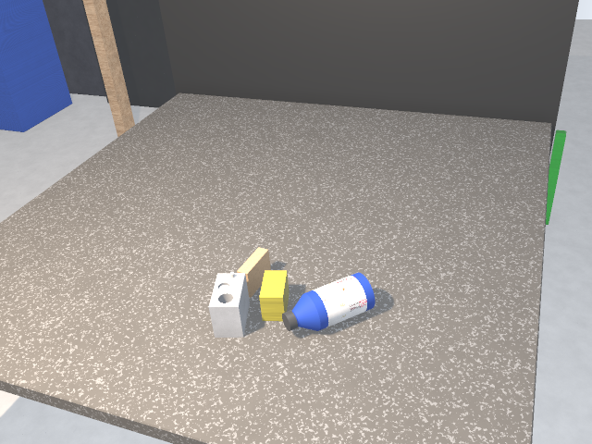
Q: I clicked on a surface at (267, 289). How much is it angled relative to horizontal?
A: About 0°.
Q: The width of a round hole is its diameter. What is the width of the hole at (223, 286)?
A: About 0.7 in.
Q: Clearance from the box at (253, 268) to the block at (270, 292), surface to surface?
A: About 0.8 in.
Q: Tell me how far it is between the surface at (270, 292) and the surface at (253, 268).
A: About 3.0 in.
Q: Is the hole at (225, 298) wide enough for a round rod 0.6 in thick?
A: Yes.
